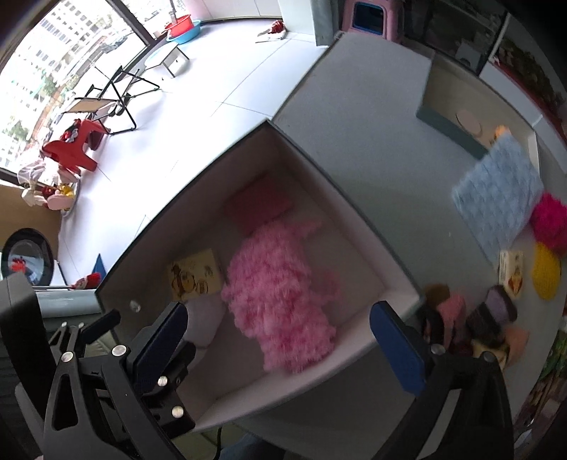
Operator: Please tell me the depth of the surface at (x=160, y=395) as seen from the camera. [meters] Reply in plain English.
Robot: Seen from the camera, the surface at (x=160, y=395) lies at a depth of 0.095 m.
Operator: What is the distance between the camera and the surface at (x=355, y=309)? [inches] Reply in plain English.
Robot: Looking through the camera, the surface at (x=355, y=309) is about 9.0 in away.
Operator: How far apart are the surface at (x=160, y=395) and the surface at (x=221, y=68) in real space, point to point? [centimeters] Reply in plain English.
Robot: The direct distance between the surface at (x=160, y=395) and the surface at (x=221, y=68) works out to 159.9 cm.
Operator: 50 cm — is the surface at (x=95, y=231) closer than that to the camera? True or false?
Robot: false
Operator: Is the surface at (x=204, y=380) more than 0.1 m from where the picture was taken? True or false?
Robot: true
